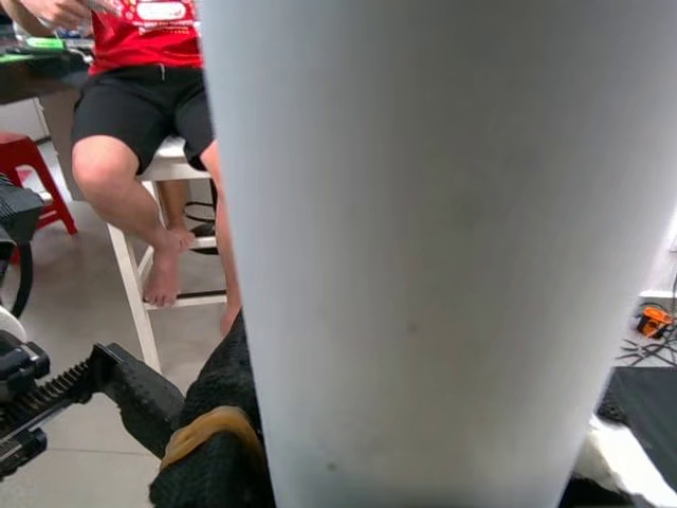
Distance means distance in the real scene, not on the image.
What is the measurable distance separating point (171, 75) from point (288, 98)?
3.410 ft

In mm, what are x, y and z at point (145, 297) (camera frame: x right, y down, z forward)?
(-461, 120, 995)

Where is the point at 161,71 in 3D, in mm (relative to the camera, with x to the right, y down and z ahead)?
(-401, -389, 941)

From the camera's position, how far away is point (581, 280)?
1.97 inches

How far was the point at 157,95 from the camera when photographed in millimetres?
922

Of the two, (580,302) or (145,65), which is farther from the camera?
(145,65)

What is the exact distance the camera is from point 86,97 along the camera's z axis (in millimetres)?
867

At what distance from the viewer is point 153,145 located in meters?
0.89

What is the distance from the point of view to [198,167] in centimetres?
89.0

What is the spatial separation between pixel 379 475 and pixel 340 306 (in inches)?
1.05

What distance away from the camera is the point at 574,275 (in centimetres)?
5.0

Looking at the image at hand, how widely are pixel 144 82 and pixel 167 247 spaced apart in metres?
0.36

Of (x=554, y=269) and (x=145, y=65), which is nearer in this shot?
(x=554, y=269)

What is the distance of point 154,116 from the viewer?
905 mm

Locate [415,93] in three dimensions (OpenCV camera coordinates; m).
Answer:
(0.008, -0.016, 0.045)

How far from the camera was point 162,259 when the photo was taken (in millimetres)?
973

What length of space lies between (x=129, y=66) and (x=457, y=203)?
107.7cm

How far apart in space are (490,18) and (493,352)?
0.123 ft

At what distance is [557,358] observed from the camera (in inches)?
2.09

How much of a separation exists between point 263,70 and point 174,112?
1.00m
